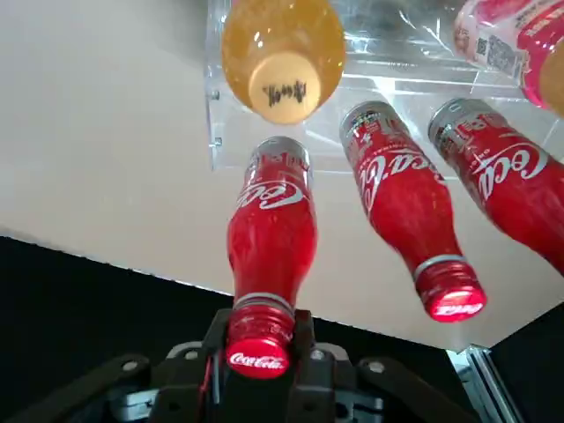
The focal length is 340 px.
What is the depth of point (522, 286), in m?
0.690
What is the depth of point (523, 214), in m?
0.197
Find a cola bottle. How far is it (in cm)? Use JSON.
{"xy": [512, 178], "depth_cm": 20.4}
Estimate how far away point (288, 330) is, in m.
0.128
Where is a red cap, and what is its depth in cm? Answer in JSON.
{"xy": [453, 297], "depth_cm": 15.3}
